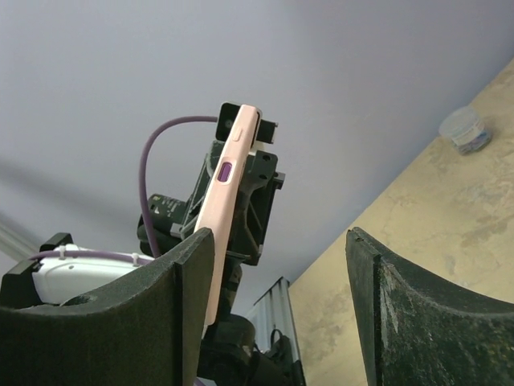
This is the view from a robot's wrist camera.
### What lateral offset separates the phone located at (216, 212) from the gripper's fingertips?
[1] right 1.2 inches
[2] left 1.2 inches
2

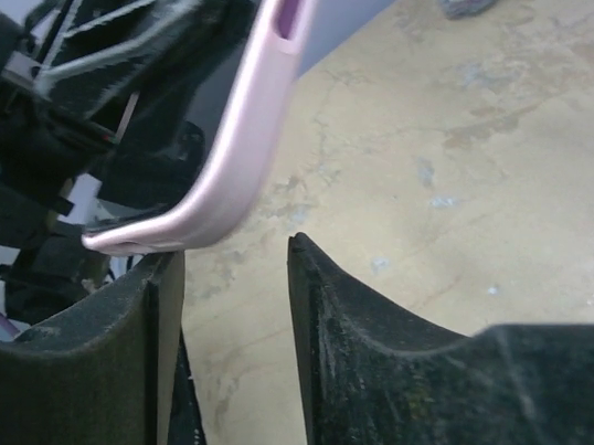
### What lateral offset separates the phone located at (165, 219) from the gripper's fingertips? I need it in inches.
Left 0.5 inches.

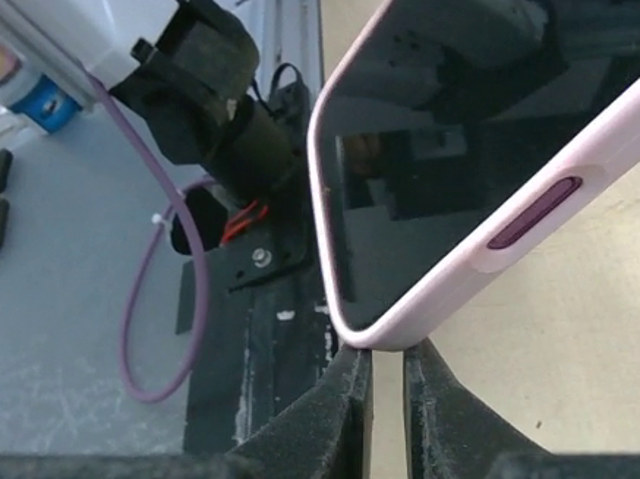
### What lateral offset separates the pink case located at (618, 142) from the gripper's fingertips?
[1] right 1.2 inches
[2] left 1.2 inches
1

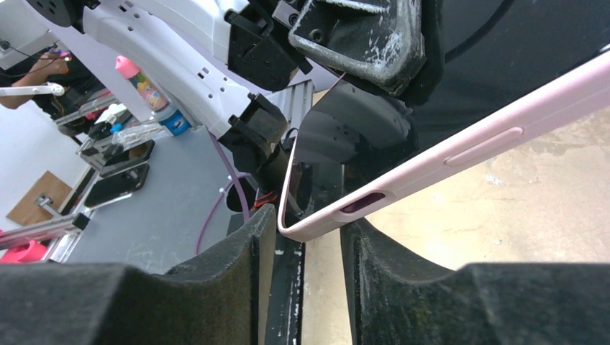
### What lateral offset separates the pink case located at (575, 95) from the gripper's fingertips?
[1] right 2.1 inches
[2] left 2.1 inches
1

